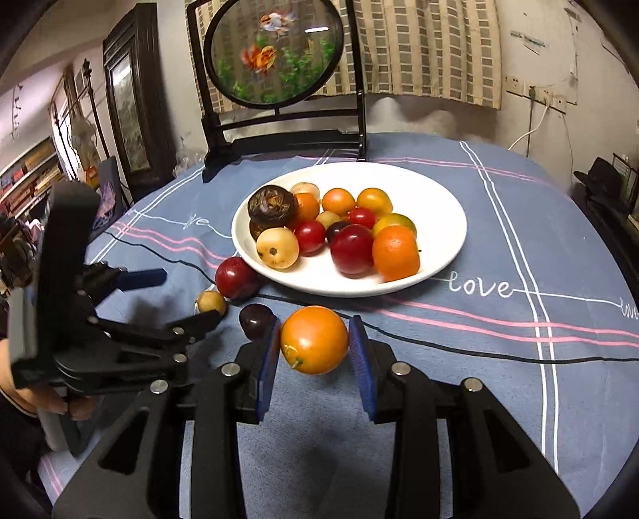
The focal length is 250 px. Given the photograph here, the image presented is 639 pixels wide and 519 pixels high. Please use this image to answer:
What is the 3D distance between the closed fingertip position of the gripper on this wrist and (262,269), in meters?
0.081

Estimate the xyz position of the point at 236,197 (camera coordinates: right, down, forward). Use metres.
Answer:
(-0.129, -0.102, 0.372)

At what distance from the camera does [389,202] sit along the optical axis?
0.839 ft

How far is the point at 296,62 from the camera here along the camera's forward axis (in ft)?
1.144

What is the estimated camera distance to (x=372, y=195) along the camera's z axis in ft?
0.838

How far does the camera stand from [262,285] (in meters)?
0.222

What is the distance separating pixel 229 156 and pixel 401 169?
40.1 centimetres

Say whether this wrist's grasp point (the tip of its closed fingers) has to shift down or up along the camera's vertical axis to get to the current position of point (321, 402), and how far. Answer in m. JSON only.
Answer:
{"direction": "down", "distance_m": 0.055}

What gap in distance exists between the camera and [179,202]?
41.1cm

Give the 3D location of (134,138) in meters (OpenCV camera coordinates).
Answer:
(-1.224, -0.820, 1.158)

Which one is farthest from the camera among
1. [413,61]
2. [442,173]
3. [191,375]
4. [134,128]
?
[134,128]

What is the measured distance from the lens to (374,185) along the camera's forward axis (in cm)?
32.5

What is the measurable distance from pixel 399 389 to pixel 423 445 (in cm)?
2.7

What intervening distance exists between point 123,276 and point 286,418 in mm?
178

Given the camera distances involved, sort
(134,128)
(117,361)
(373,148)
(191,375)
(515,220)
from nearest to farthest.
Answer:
1. (117,361)
2. (191,375)
3. (515,220)
4. (373,148)
5. (134,128)

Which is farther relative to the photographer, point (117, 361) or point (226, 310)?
point (226, 310)

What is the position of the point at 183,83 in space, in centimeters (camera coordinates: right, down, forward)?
(-79.9, -107.1, 102.9)

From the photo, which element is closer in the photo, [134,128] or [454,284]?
[454,284]

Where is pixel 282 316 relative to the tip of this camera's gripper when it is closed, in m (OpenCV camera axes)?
(-0.029, 0.009, 0.066)

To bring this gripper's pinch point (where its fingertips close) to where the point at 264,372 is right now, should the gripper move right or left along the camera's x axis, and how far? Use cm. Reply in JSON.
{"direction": "left", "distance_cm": 2.0}

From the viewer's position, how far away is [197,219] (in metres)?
0.314

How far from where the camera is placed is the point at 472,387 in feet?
0.201

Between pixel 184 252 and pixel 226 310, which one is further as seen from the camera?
pixel 184 252

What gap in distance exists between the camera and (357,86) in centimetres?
35.5

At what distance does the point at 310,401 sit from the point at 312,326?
0.068m

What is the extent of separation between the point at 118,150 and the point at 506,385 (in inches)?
86.67

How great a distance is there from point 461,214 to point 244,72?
476 mm
